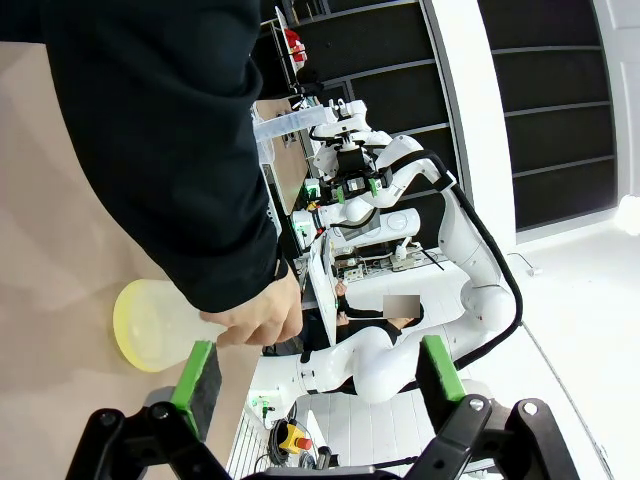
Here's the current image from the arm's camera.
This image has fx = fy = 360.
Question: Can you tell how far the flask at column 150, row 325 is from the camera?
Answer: The flask at column 150, row 325 has a depth from the camera of 0.39 m.

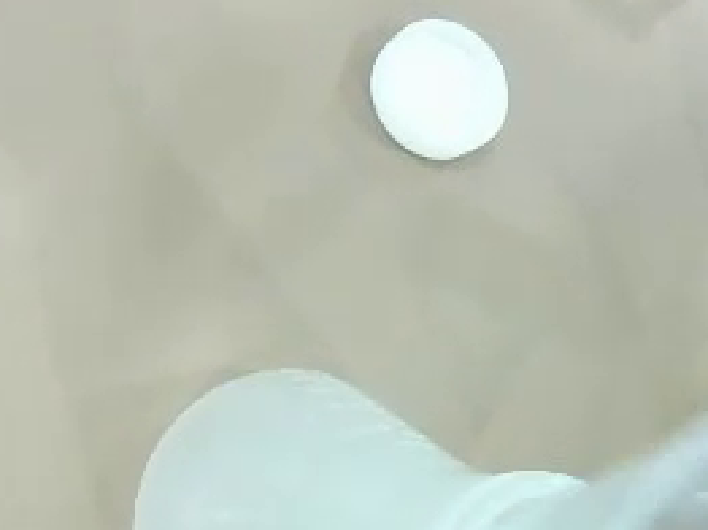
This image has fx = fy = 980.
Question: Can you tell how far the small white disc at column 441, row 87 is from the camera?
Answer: The small white disc at column 441, row 87 has a depth from the camera of 0.38 m.

